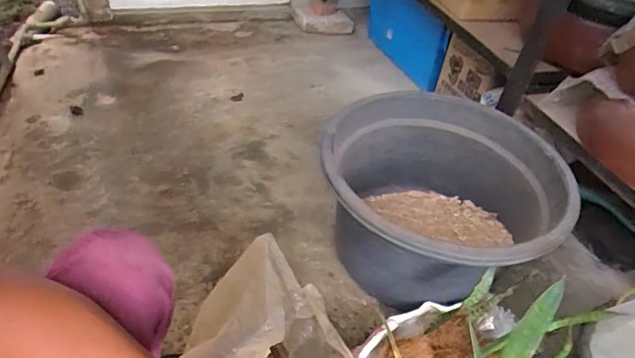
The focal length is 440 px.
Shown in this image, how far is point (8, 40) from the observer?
1.542m

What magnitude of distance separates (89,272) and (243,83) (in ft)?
4.017

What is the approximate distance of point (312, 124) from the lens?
59.94 inches

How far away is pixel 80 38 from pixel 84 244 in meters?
1.429

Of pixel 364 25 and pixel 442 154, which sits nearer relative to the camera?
pixel 442 154

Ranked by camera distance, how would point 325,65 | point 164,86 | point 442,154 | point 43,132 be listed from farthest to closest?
point 325,65 > point 164,86 > point 43,132 > point 442,154

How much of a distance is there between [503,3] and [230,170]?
0.823 metres

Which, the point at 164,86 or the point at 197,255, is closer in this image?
the point at 197,255

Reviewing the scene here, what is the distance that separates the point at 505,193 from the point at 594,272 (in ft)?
0.894

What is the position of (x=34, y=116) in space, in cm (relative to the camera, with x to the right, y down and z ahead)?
(-79.0, -17.3, 124.0)

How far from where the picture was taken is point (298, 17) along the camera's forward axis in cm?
190.5

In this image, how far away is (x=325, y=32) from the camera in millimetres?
1870

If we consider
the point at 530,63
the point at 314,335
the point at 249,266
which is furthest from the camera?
the point at 530,63

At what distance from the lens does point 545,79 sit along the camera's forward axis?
95.5cm

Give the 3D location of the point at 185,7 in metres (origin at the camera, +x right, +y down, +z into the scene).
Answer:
(-0.523, -0.679, 1.763)

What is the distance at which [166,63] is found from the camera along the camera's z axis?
157.0 cm

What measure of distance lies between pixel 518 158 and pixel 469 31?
0.411 metres

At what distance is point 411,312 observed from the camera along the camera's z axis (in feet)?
2.884

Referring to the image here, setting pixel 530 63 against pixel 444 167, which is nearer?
pixel 530 63

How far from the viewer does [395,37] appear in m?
1.676

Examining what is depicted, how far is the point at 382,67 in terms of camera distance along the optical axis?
5.592 ft

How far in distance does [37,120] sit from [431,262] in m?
1.105

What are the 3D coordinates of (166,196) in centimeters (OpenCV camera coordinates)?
(-38.3, 4.5, 112.6)
